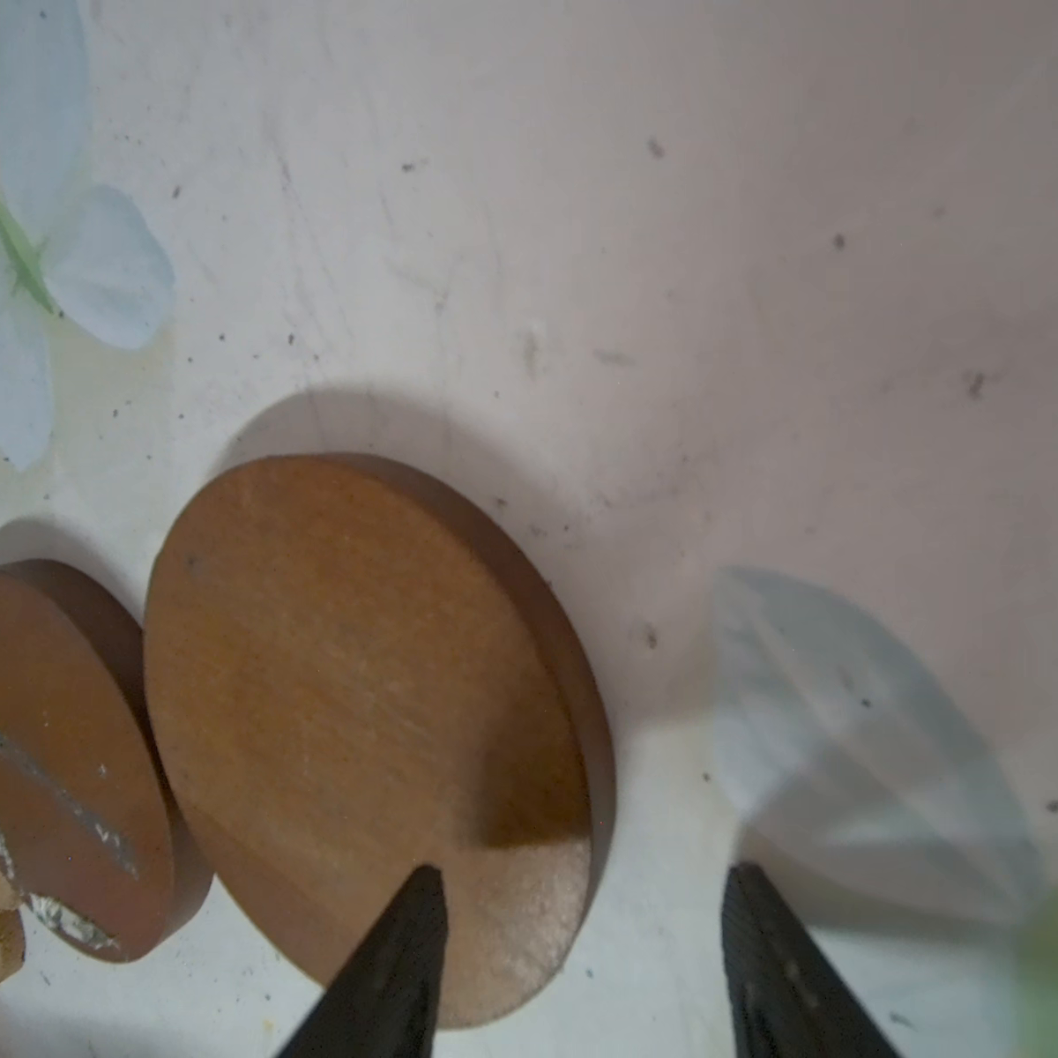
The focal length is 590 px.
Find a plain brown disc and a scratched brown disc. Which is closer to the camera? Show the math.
Plain brown disc: at (374, 699), depth ~ 10.7 cm
Scratched brown disc: at (39, 641), depth ~ 15.0 cm
Depths: 10.7 < 15.0
Answer: plain brown disc
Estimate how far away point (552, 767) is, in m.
0.094
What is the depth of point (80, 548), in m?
0.154
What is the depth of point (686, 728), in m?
0.096
